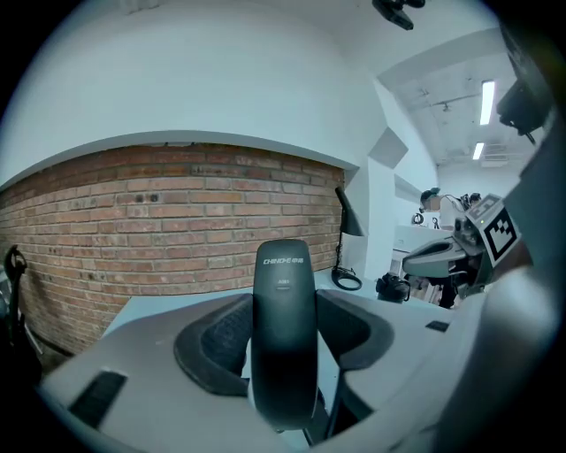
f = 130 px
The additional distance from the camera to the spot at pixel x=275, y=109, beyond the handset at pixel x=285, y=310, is 38.9 centimetres.
